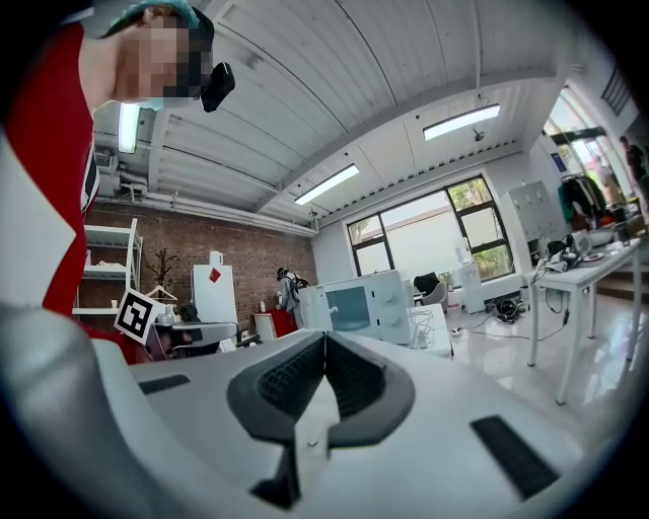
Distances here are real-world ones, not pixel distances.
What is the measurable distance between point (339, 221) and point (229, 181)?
263.9cm

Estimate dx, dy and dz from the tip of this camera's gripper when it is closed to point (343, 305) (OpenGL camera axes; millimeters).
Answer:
(78, -138, -472)

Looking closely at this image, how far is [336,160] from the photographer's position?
2168 mm

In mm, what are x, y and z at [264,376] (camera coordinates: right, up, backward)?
(-30, -59, -61)

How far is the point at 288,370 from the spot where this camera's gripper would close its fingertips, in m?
0.039

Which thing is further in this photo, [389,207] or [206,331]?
[389,207]

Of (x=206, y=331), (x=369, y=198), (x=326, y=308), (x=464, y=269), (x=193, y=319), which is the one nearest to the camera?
(x=206, y=331)

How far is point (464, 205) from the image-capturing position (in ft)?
7.952

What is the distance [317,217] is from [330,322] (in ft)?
12.660

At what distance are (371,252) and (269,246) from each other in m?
2.377

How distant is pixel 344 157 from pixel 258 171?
1.345 meters

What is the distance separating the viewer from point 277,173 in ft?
7.300

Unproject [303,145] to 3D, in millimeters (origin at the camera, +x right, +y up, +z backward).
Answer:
(-287, 1496, -1793)

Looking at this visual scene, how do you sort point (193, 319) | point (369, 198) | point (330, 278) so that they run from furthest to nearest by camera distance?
point (330, 278) > point (369, 198) > point (193, 319)

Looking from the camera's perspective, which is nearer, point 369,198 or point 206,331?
point 206,331

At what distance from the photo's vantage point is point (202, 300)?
1.527 m

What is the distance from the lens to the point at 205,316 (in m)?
1.508

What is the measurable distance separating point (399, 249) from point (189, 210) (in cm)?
405.7

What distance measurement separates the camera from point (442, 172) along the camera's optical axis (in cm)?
241.2

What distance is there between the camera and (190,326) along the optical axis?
0.175 m

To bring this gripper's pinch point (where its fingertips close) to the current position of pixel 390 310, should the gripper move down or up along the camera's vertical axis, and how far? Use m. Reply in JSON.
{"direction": "down", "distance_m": 0.118}

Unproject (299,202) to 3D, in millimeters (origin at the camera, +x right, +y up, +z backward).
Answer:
(-427, 916, -2484)

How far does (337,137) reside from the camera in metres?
1.743

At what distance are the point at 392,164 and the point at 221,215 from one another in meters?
3.143

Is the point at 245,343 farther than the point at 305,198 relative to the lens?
No

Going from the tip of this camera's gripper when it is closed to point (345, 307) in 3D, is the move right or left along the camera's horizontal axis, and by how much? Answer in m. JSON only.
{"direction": "right", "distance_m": 0.086}

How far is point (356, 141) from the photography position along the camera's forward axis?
162.0 centimetres
